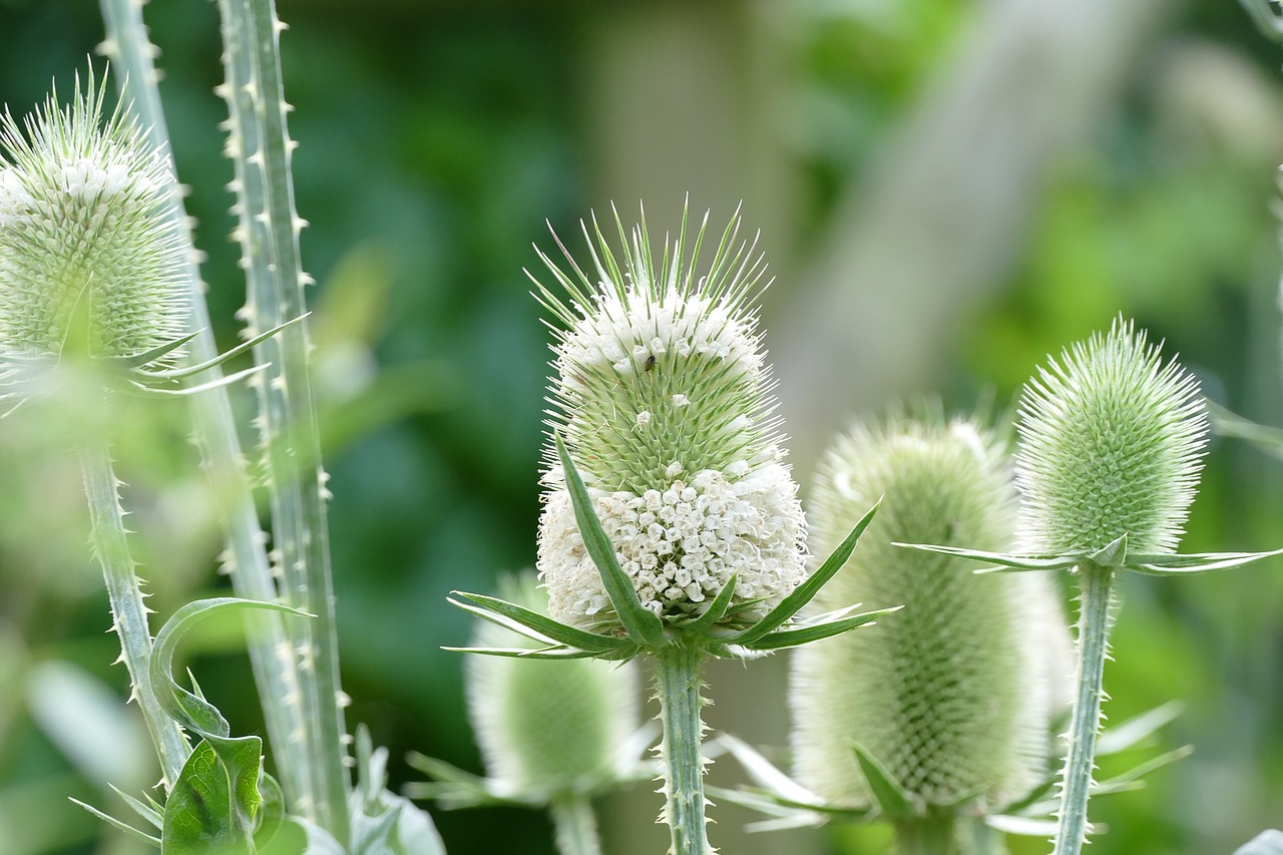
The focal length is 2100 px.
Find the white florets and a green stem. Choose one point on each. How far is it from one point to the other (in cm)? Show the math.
White florets: at (681, 545), depth ≈ 33.0 cm
Green stem: at (127, 604), depth ≈ 32.1 cm
Difference across the image ≈ 8.5 cm
Depth difference = 33.0 - 32.1 = 0.9 cm
Distance = √(difference across the image² + depth difference²) = √(8.5² + 0.9²) = 8.5 cm
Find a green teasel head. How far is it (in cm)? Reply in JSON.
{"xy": [668, 430], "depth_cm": 33.9}
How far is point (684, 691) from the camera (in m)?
0.33
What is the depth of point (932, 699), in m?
0.47
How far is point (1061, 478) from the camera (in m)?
0.36
